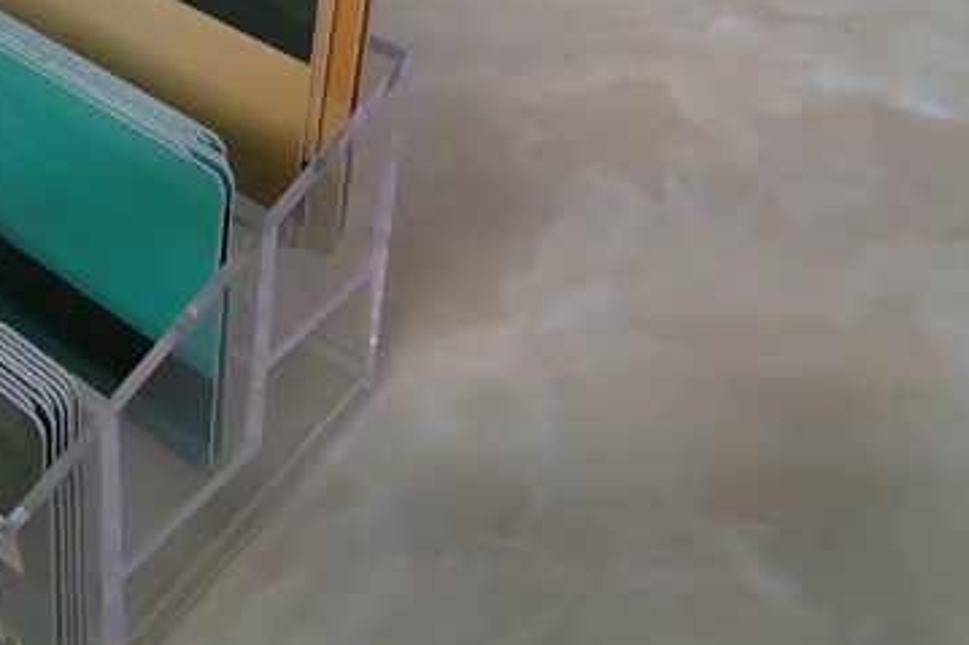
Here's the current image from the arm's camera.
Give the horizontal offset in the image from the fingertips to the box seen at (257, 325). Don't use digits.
Four centimetres to the left.

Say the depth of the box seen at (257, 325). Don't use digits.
Sixteen centimetres.

